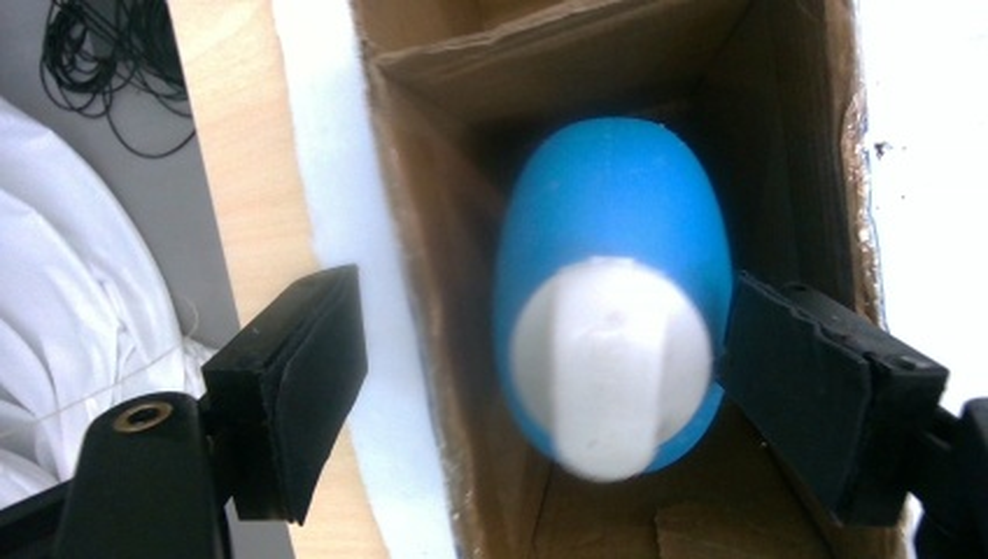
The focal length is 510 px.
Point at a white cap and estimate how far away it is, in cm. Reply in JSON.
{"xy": [611, 355], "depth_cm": 7.6}
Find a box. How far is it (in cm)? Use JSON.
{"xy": [492, 68], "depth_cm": 12.7}
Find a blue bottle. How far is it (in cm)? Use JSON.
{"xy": [611, 282], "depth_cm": 8.1}
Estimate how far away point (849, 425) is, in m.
0.066
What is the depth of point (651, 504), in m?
0.177
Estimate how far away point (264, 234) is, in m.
0.336
